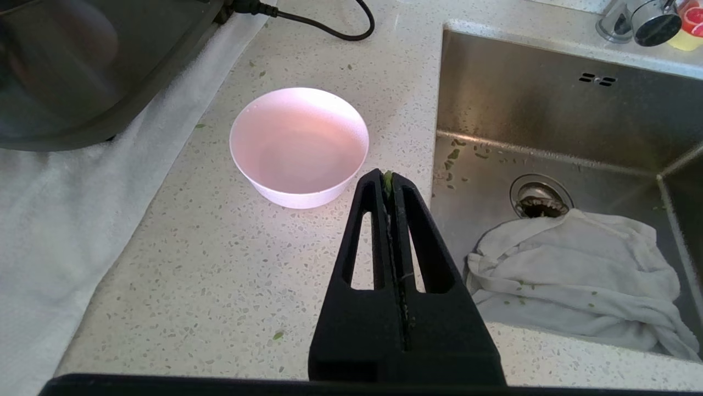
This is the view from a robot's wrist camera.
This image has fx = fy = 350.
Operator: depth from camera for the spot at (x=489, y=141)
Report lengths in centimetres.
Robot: 70.3 centimetres.
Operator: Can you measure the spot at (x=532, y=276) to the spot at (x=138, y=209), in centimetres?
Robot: 54.3 centimetres.
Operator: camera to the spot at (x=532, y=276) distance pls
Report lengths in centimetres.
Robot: 55.4 centimetres.
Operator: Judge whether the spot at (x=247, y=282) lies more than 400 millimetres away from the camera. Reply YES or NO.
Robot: NO.
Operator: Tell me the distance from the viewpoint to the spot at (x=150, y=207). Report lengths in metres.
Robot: 0.307 metres.
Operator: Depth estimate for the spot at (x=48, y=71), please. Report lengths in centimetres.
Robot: 23.3 centimetres.
